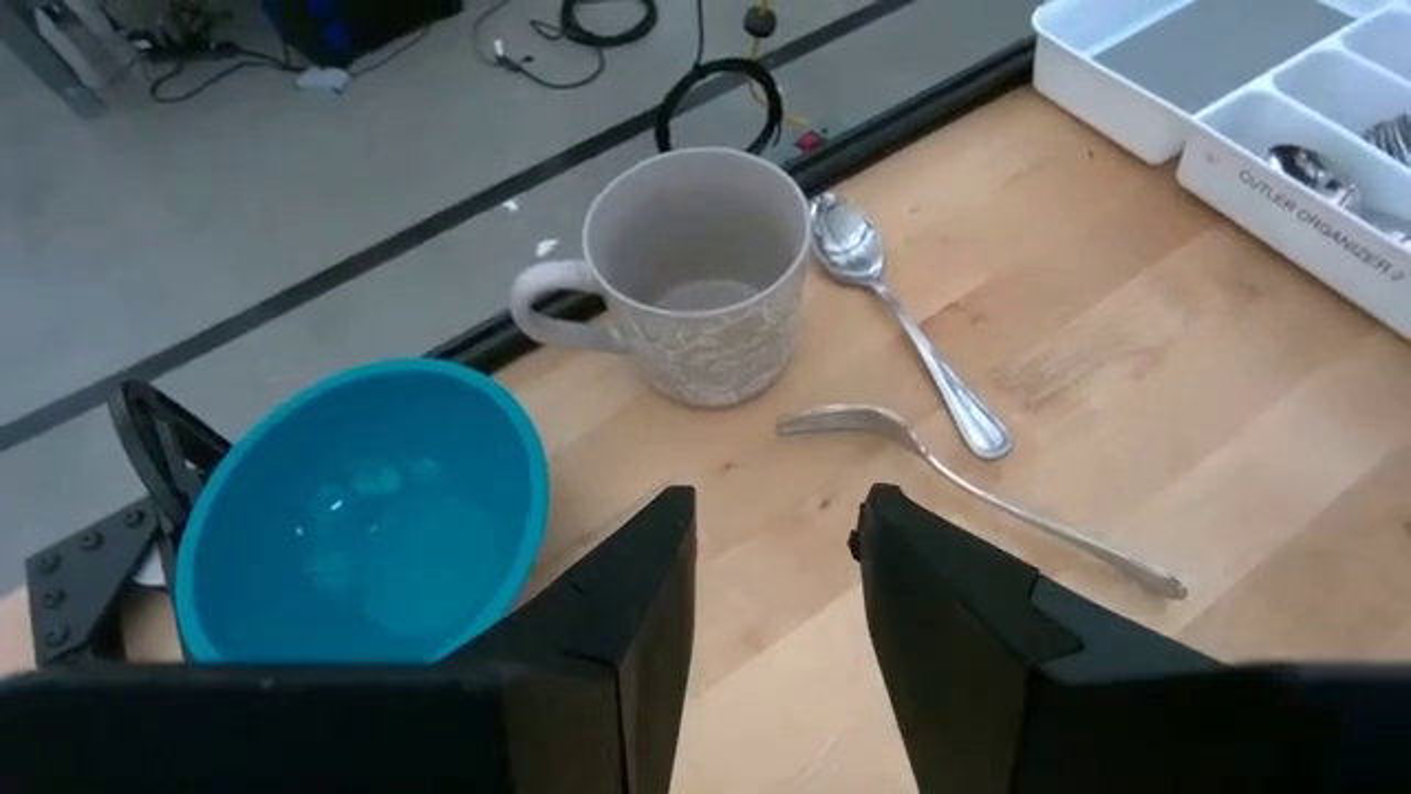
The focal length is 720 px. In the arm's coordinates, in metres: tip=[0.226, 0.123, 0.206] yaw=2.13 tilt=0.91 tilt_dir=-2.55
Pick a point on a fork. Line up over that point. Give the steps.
Fork: pixel (1059, 528)
Where the gripper would land: (766, 730)
Error right in the picture ≈ 0.137 m
Error up in the picture ≈ 0.081 m
Picture right, in the arm's axes = (cos(yaw), sin(yaw)) = (cos(2.13), sin(2.13)) = (-0.531, 0.848)
Picture up, in the arm's axes = (-sin(yaw), cos(yaw)) = (-0.848, -0.531)
Move = error right * picture right + error up * picture up = 0.137 * (-0.531, 0.848) + 0.081 * (-0.848, -0.531) = (-0.141, 0.073) m
Goal = tip + move = (0.226, 0.123) + (-0.141, 0.073) = (0.085, 0.196) m
Length of the move = sqrt((-0.141)^2 + 0.073^2) = 0.159 m
Already lined up (within 0.02 m)? 0.159 >= 0.02, so no
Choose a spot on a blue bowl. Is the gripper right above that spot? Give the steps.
Blue bowl: pixel (362, 508)
Where the gripper would land: (766, 730)
Error right in the picture ≈ -0.189 m
Error up in the picture ≈ 0.097 m
Picture right, in the arm's axes = (cos(yaw), sin(yaw)) = (cos(2.13), sin(2.13)) = (-0.531, 0.848)
Picture up, in the arm's axes = (-sin(yaw), cos(yaw)) = (-0.848, -0.531)
Move = error right * picture right + error up * picture up = -0.189 * (-0.531, 0.848) + 0.097 * (-0.848, -0.531) = (0.018, -0.212) m
Goal = tip + move = (0.226, 0.123) + (0.018, -0.212) = (0.244, -0.089) m
Length of the move = sqrt(0.018^2 + (-0.212)^2) = 0.213 m
Lined up (within 0.02 m)? 0.213 >= 0.02, so no
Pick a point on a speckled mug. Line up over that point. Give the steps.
Speckled mug: pixel (704, 270)
Where the gripper would land: (766, 730)
Error right in the picture ≈ -0.025 m
Error up in the picture ≈ 0.230 m
Picture right, in the arm's axes = (cos(yaw), sin(yaw)) = (cos(2.13), sin(2.13)) = (-0.531, 0.848)
Picture up, in the arm's axes = (-sin(yaw), cos(yaw)) = (-0.848, -0.531)
Move = error right * picture right + error up * picture up = -0.025 * (-0.531, 0.848) + 0.230 * (-0.848, -0.531) = (-0.182, -0.143) m
Goal = tip + move = (0.226, 0.123) + (-0.182, -0.143) = (0.044, -0.020) m
Length of the move = sqrt((-0.182)^2 + (-0.143)^2) = 0.231 m
Already lined up (within 0.02 m)? 0.231 >= 0.02, so no
